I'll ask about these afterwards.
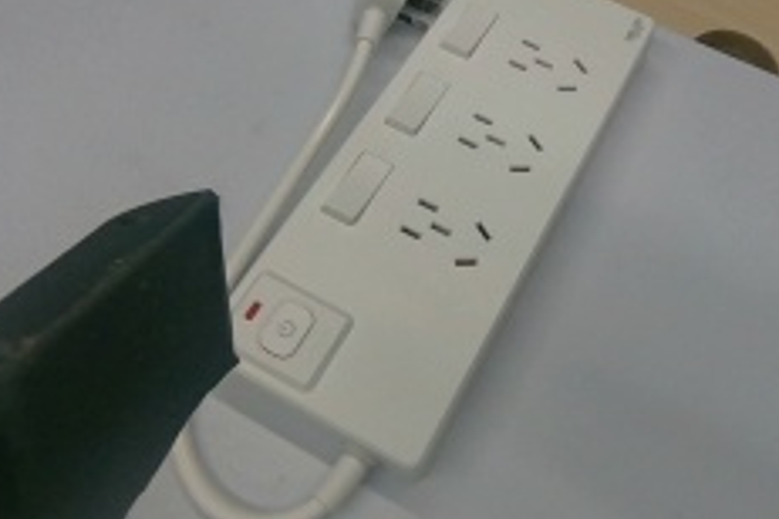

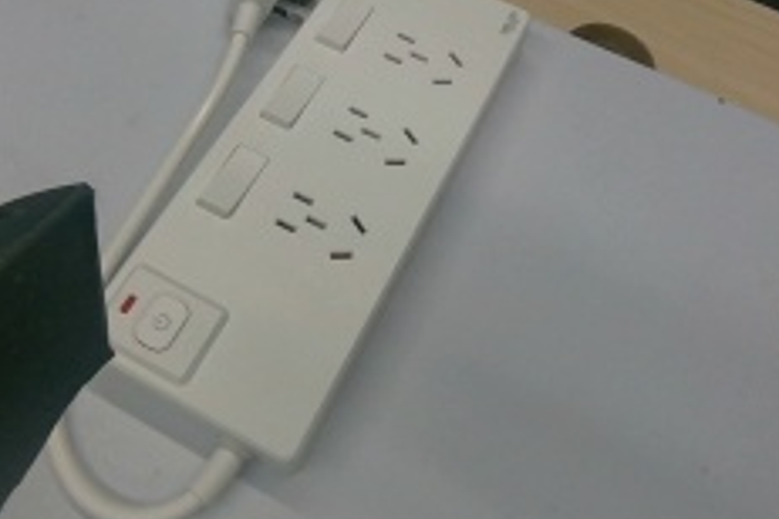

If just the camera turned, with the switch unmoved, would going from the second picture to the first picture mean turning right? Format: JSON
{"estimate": "no"}

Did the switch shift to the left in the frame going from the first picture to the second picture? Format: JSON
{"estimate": "yes"}

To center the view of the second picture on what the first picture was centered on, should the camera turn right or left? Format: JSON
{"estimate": "left"}

